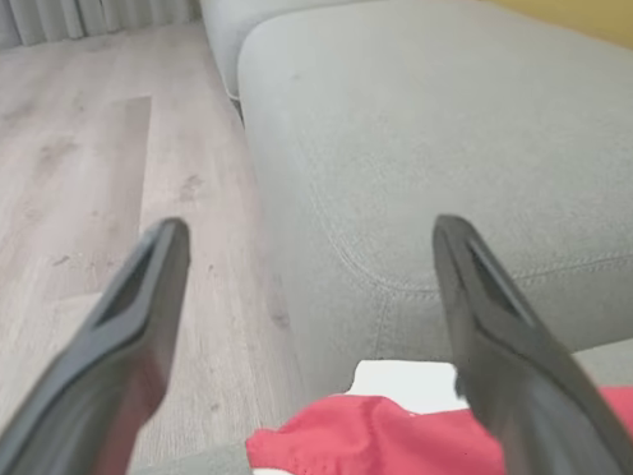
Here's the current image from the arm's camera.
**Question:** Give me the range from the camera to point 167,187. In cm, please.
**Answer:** 147

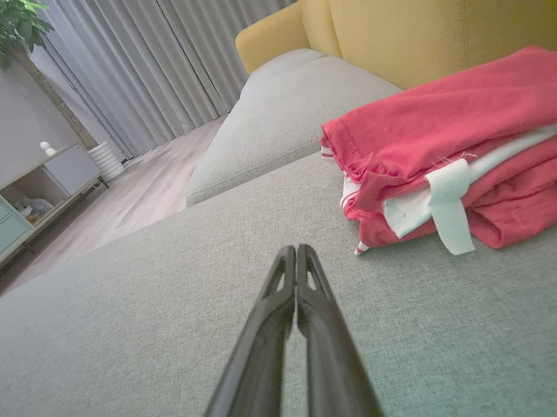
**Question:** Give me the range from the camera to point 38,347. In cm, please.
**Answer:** 28

